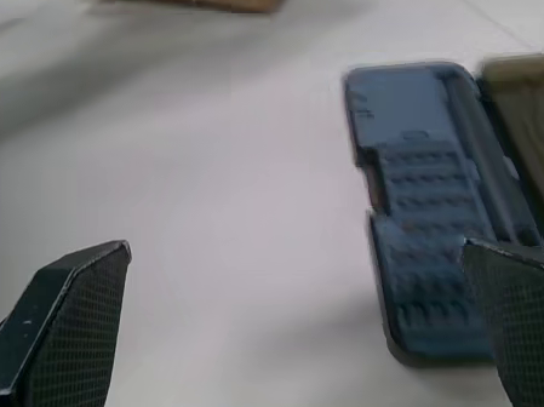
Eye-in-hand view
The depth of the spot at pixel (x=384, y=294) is 211 millimeters.
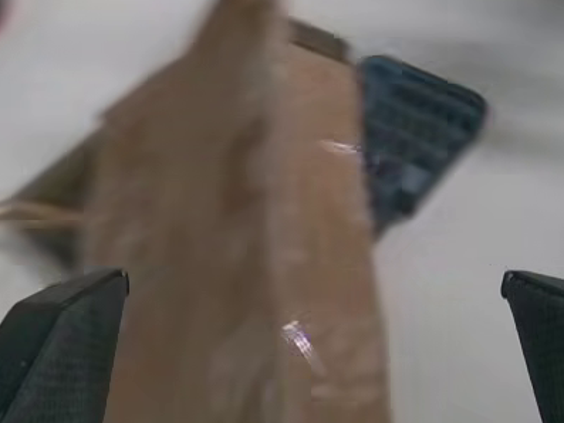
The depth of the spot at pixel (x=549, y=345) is 88 millimeters.
